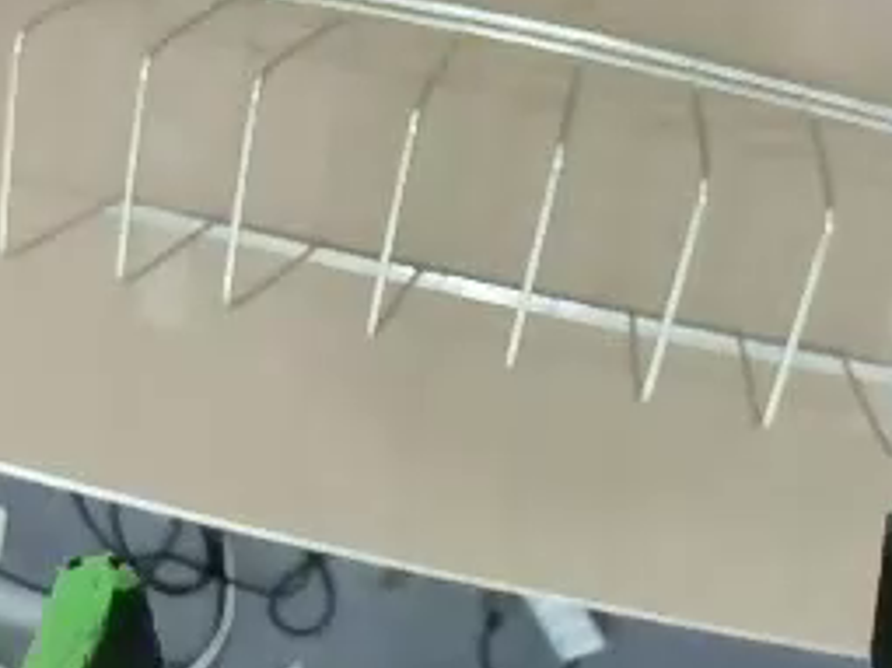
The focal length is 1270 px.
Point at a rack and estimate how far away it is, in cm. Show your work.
Pixel: (540, 124)
Edges: (507, 370), (582, 28)
Size in the image = √((582 - 507)² + (370 - 28)²) = 350 px
Actual size ≈ 12.0 cm
Distance from the camera = focal length · actual size / size in the image = 1270 · 12.0 / 350 = 43.5 cm
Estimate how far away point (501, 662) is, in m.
1.608
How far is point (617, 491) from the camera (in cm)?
45.5
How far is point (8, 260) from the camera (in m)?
0.449
